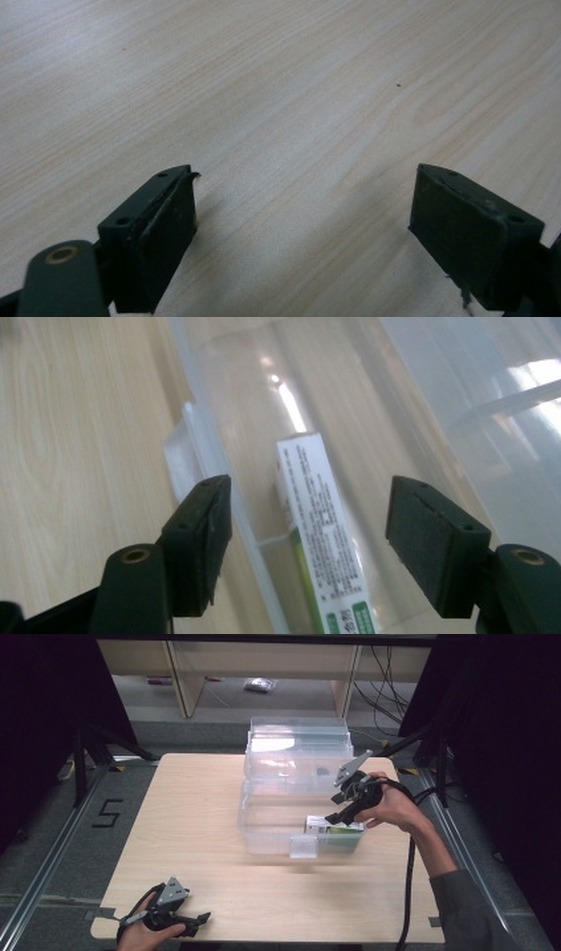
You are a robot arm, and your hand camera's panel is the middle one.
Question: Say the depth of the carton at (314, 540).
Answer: 0.162 m.

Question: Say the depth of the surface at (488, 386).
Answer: 0.305 m.

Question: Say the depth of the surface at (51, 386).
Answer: 0.285 m.

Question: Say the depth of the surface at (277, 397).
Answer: 0.293 m.

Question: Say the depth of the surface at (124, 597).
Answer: 0.053 m.

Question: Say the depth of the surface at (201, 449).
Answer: 0.172 m.

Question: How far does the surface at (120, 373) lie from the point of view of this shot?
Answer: 0.292 m.

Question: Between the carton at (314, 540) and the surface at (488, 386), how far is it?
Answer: 0.268 m.

